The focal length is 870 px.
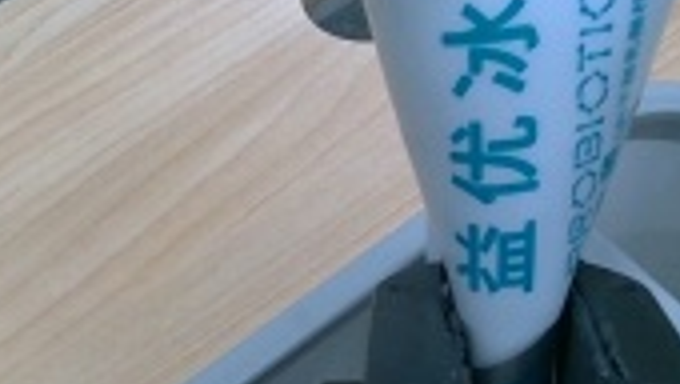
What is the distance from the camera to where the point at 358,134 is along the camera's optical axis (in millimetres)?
280

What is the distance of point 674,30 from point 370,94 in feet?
0.346

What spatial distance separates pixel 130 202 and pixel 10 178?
0.041m

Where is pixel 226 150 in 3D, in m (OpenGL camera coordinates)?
(-0.035, 0.013, -0.282)

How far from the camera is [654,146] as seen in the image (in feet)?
0.460

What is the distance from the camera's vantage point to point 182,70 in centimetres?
30.3

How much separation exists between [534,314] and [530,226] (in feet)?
0.039

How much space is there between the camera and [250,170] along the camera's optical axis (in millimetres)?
276

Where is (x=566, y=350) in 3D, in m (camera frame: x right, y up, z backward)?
(0.025, -0.017, -0.093)

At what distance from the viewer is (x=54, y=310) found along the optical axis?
0.256 meters

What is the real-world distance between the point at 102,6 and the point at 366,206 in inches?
5.12

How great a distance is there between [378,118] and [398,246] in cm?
17.5

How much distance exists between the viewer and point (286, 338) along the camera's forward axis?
11.8 cm

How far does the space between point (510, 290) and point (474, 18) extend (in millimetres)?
29

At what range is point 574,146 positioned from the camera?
0.074 metres

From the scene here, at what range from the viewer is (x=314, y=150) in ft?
0.913

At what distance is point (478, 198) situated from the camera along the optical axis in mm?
78

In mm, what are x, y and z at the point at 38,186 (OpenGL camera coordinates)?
(-93, 1, -281)
